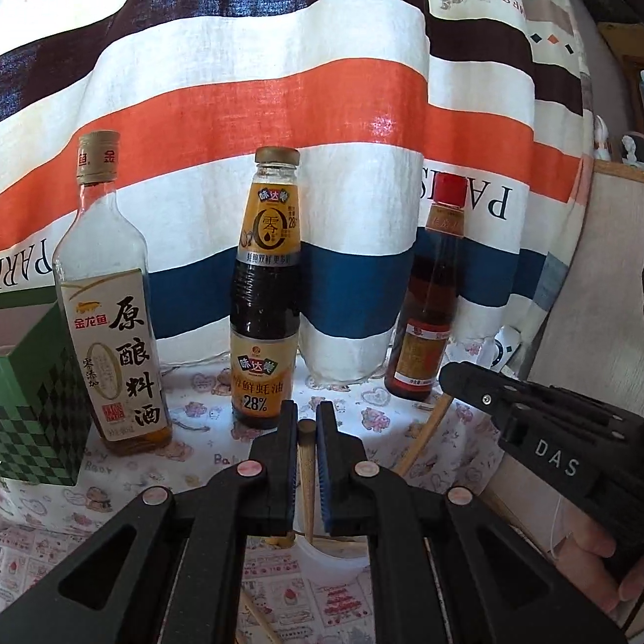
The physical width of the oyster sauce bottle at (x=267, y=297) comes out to five centimetres.
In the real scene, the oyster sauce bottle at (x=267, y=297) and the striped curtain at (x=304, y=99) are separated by sixteen centimetres, point to point.
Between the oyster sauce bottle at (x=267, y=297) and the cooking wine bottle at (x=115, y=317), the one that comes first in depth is the cooking wine bottle.
